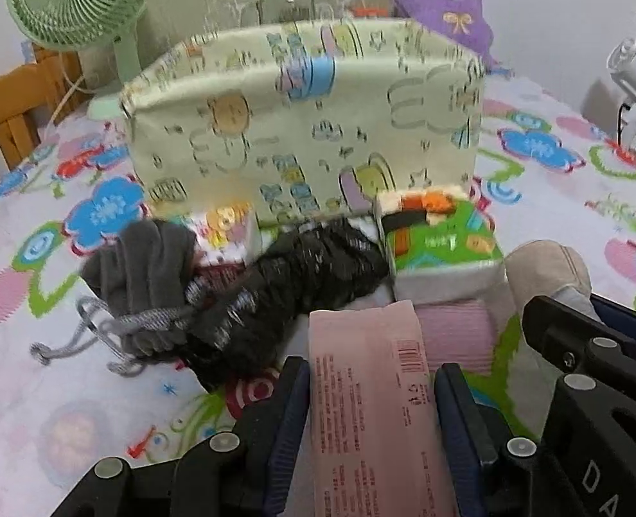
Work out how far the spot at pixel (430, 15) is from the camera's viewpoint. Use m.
Approximately 0.46m
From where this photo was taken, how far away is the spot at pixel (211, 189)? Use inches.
Approximately 8in
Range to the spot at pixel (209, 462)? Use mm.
Approximately 70mm
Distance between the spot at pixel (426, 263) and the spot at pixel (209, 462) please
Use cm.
Approximately 13cm
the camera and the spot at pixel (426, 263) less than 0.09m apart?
No
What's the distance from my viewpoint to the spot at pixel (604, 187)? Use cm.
Approximately 25cm
